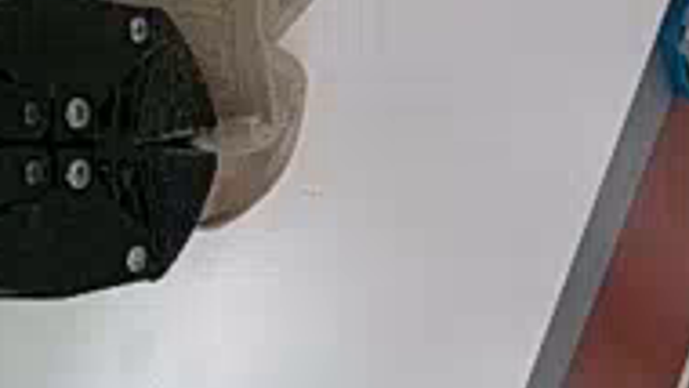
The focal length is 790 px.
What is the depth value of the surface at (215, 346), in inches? Somewhere near 15.7in.
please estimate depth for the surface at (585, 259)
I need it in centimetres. Looks like 213.8cm.
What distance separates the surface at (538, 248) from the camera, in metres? Looks like 0.557m.
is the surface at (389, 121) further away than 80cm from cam nope
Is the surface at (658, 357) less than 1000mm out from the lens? nope
